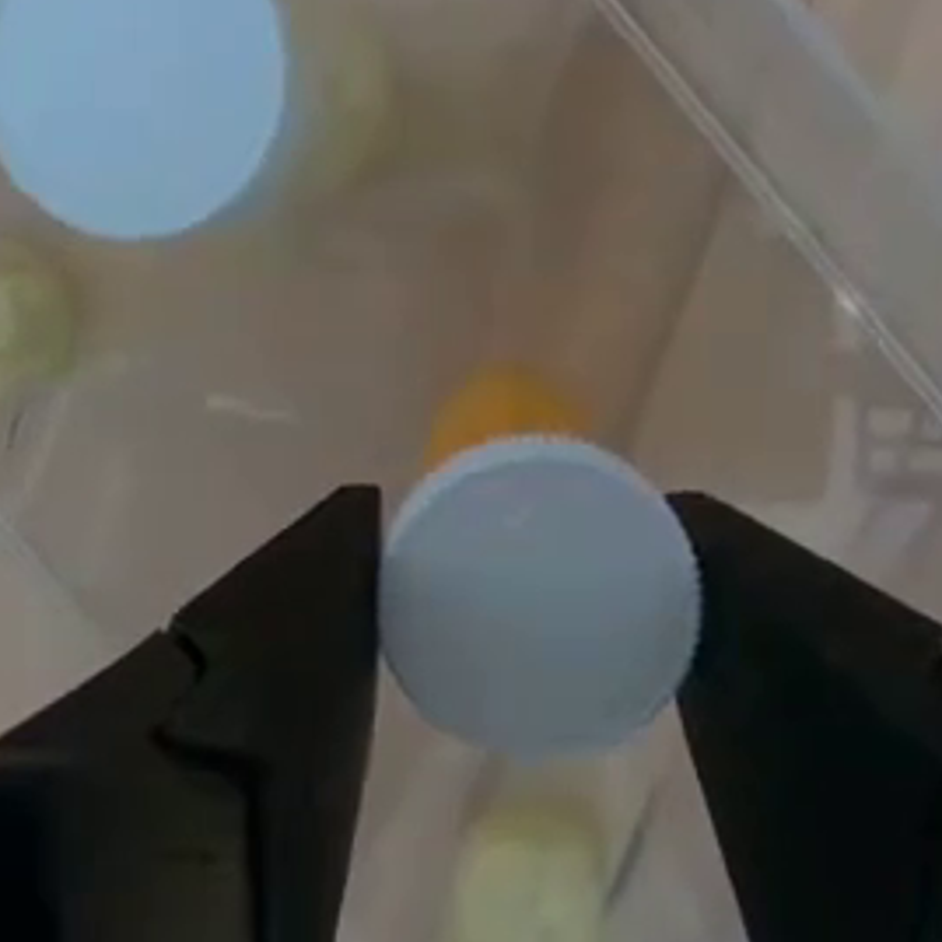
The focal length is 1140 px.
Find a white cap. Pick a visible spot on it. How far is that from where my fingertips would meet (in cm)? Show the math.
Where the fingertips would meet: pixel (544, 556), depth ≈ 11.0 cm
White cap: pixel (544, 590), depth ≈ 8.8 cm
Forward = object depth - fingertip depth = 8.8 - 11.0 = -2.2 cm
Right of the fingertips ≈ -0.2 cm
Down from the fingertips ≈ -0.1 cm
Total distance = √(forward² + right² + down²) = √((-2.2)² + (-0.2)² + (-0.1)²) = 2.2 cm
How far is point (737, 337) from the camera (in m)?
0.148
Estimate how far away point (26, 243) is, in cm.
16.2
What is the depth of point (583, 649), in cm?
8.8
